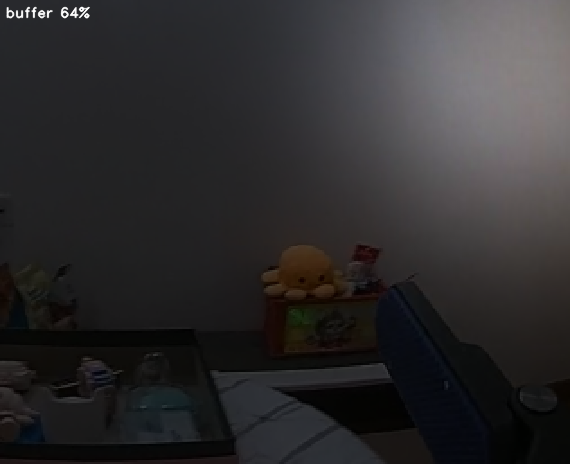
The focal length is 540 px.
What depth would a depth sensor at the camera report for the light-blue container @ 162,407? 1.4 ft.
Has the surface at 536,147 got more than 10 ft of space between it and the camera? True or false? False.
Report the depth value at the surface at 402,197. 5.2 ft.
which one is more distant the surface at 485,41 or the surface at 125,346 The surface at 485,41.
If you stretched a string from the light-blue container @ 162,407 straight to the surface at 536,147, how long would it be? 5.2 ft.
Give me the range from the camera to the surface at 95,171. 4.7 ft.
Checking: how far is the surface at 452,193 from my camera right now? 5.3 ft.
